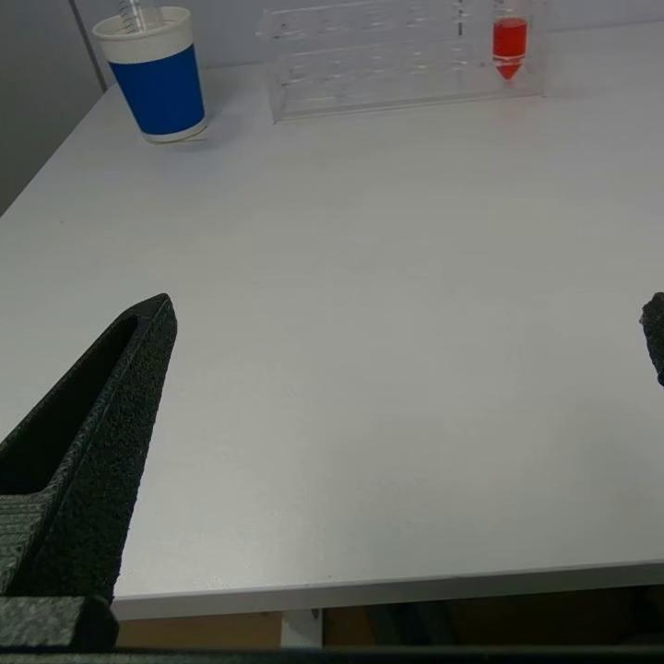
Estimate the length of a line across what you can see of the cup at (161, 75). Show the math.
Actual size ≈ 6.6 cm
Opposite edges: (118, 83), (198, 69)
Apparent size = sqrt((198 - 118)^2 + (83 - 69)^2) = 81 px
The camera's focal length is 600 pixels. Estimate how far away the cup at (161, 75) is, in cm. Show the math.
Distance from the camera = focal length * actual size / apparent size = 600 * 6.6 / 81 = 48.9 cm
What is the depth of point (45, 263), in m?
0.40
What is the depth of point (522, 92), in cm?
52.0
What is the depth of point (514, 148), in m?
0.45
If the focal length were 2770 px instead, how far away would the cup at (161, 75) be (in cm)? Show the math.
Distance from the camera = focal length * actual size / apparent size = 2770 * 6.6 / 81 = 225.7 cm
